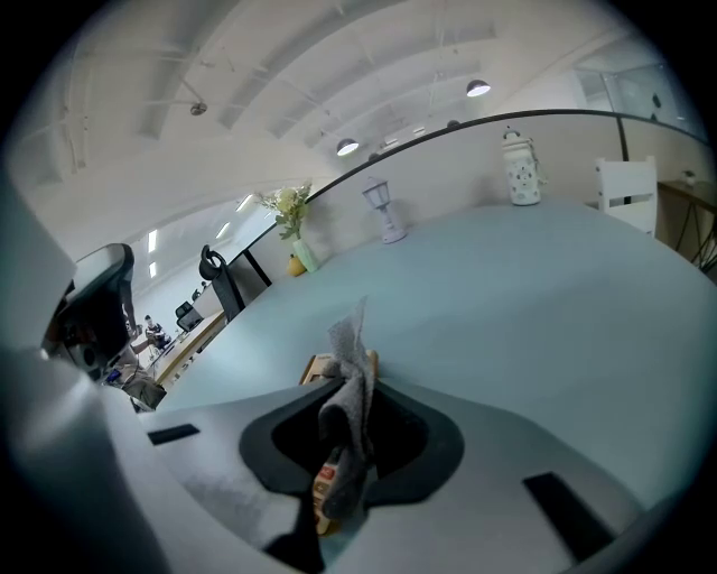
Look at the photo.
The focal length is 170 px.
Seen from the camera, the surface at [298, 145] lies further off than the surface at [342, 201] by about 300.1 centimeters.
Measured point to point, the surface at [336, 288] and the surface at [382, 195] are 27.5 centimeters apart.
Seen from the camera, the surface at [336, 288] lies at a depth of 37.3 centimeters.
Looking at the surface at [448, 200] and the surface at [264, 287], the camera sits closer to the surface at [448, 200].
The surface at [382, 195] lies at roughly 41.0 centimeters from the camera.
